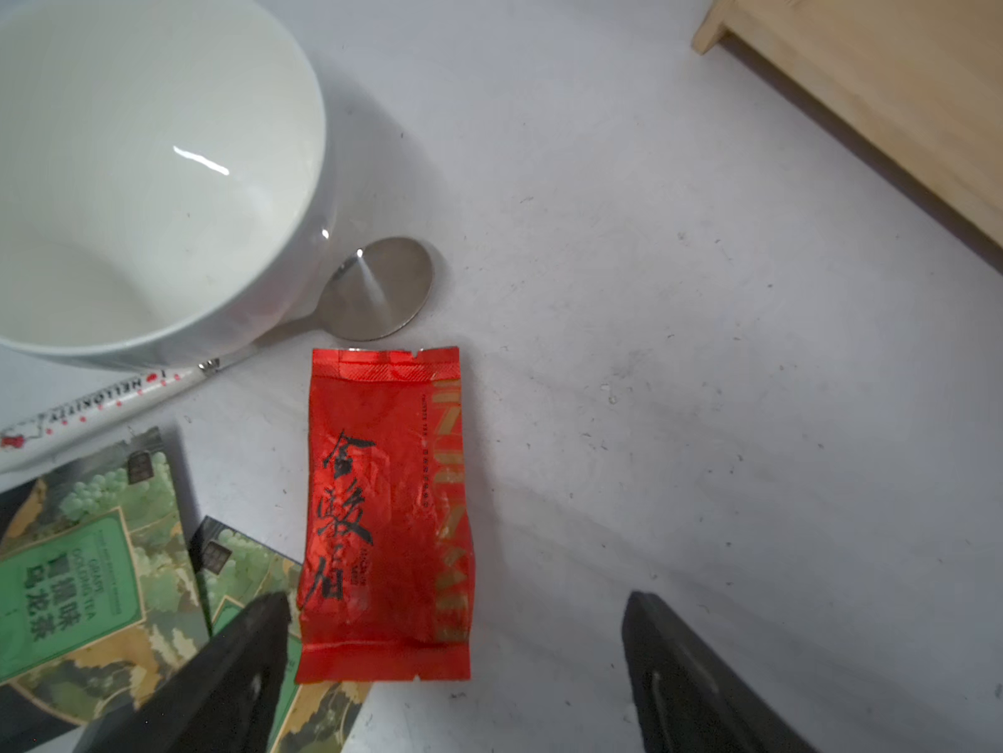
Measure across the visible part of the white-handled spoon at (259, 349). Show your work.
Physical size: about 16.1 cm
Opposite edges: (44, 458), (431, 263)
Size in the image = sqrt((431 - 44)^2 + (458 - 263)^2) = 433 px
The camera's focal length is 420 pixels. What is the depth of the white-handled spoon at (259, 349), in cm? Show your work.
Distance = focal length * physical size / size in the image = 420 * 16.1 / 433 = 15.6 cm
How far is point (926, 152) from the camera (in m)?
0.17
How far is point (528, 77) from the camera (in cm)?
20.9
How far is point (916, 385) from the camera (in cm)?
17.4
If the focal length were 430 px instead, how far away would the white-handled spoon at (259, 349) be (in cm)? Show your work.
Distance = focal length * physical size / size in the image = 430 * 16.1 / 433 = 16.0 cm
